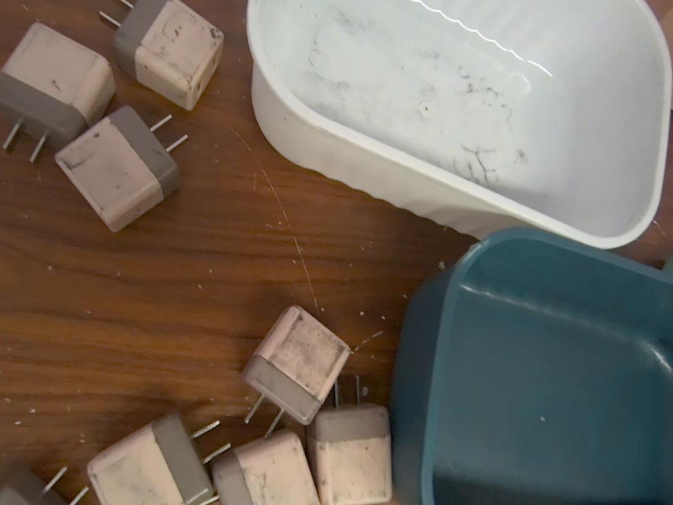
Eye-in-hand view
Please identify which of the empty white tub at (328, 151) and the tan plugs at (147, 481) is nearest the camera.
Looks like the tan plugs.
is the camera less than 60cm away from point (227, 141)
Yes
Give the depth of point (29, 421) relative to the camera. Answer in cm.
18.3cm from the camera.
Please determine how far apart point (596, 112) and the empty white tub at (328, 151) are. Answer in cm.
Straight line: 20.3cm.
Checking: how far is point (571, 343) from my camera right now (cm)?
Maybe 29.7cm.
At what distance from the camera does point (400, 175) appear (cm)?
Roughly 22.0cm.
